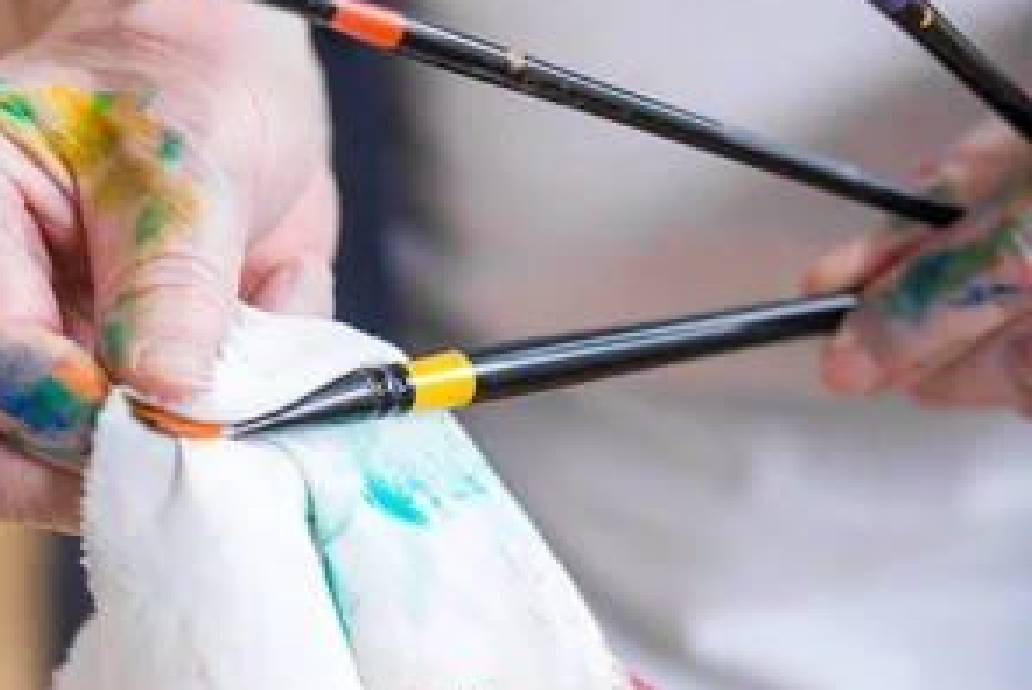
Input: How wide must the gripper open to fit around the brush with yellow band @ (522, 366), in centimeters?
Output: About 1.1 cm, judging by the image.
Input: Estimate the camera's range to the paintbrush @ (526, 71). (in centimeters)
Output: Approximately 60.4 cm.
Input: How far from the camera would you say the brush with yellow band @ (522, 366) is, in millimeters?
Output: Its depth is about 597 mm.
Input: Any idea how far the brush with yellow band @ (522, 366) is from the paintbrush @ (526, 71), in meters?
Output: Approximately 0.061 m.
